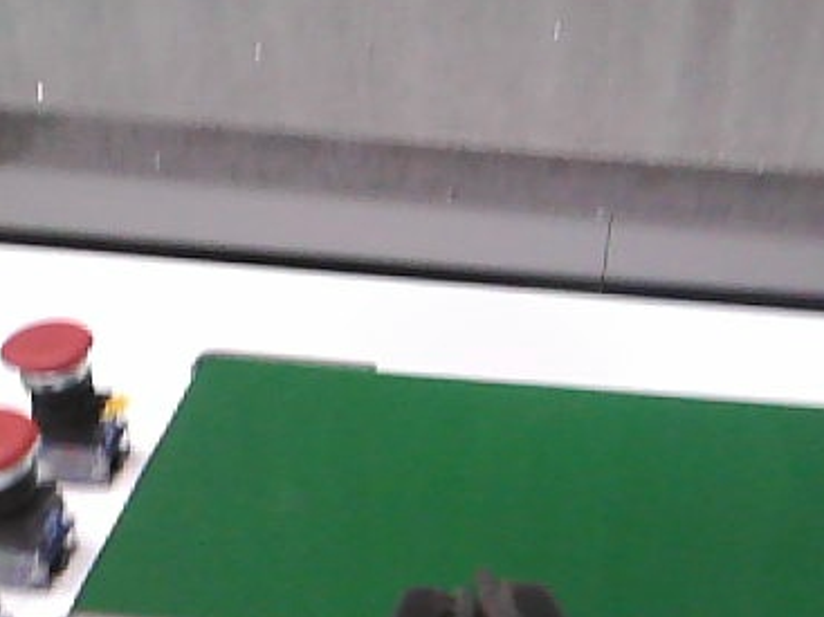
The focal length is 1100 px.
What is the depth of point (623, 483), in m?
0.416
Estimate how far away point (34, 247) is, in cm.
67.6
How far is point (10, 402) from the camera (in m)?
0.554
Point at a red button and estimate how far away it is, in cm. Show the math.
Position in the image: (52, 344)
Opposite edges: (3, 346), (90, 346)
Size in the image = 90 - 3 = 87 px
Real size ≈ 3.6 cm
Distance from the camera = focal length · real size / size in the image = 1100 · 3.6 / 87 = 45.5 cm
